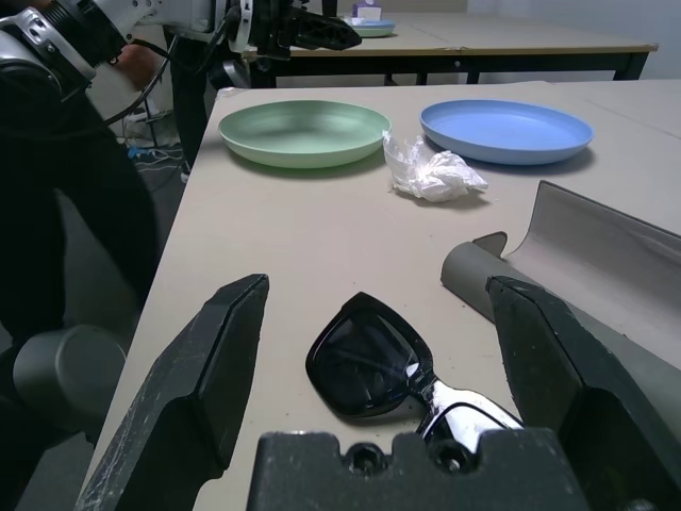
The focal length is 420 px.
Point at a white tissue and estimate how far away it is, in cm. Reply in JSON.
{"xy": [441, 178], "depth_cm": 34.4}
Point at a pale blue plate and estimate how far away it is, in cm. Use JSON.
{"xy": [485, 130], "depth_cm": 50.1}
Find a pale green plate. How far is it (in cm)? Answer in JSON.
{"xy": [287, 133], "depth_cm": 49.2}
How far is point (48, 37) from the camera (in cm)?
32.0
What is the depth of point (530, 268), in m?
0.271
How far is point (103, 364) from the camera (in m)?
0.348
